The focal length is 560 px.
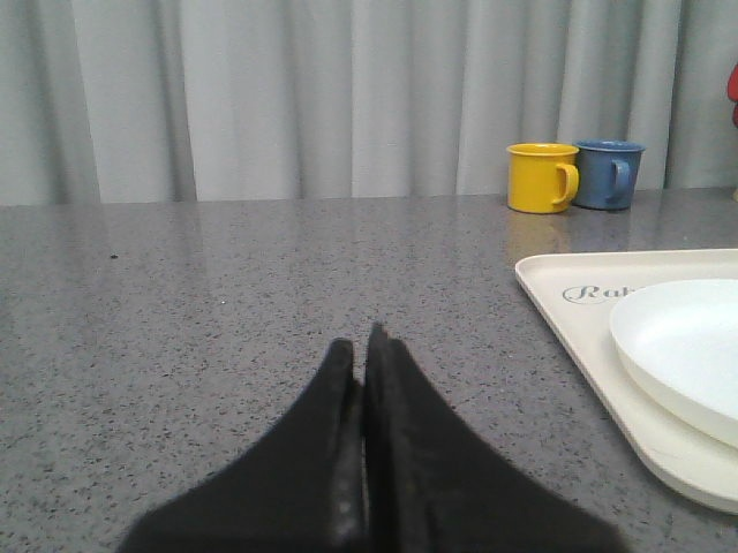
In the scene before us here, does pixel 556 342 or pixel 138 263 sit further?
pixel 138 263

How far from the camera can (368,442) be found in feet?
0.346

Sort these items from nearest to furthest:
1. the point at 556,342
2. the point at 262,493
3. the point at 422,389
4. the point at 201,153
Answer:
the point at 262,493, the point at 422,389, the point at 556,342, the point at 201,153

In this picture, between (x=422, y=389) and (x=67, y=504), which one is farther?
(x=67, y=504)

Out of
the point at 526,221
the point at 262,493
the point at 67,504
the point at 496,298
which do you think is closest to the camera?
the point at 262,493

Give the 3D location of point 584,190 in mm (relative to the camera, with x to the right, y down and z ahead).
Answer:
(249, -70, 661)

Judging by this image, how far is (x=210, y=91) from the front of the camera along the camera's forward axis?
0.671m

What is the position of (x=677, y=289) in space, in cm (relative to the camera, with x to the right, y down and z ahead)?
(20.0, 2.5, 37.0)

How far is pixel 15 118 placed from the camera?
66.6 cm

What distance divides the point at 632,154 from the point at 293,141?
1.296 ft

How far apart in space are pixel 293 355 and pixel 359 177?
41.0cm

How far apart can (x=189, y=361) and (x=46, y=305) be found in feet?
0.526

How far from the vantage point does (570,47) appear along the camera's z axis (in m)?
0.704

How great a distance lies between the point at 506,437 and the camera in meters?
0.259

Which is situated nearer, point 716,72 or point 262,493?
point 262,493

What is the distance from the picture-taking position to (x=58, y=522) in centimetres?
21.9

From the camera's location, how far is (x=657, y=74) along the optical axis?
2.338 ft

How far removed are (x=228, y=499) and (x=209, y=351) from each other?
295 millimetres

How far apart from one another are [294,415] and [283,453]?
0.043ft

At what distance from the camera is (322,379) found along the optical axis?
0.335 feet

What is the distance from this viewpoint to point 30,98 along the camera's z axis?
2.183 feet

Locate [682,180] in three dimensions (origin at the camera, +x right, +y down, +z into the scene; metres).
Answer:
(0.416, -0.094, 0.760)

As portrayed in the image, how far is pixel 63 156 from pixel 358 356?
55.4 cm
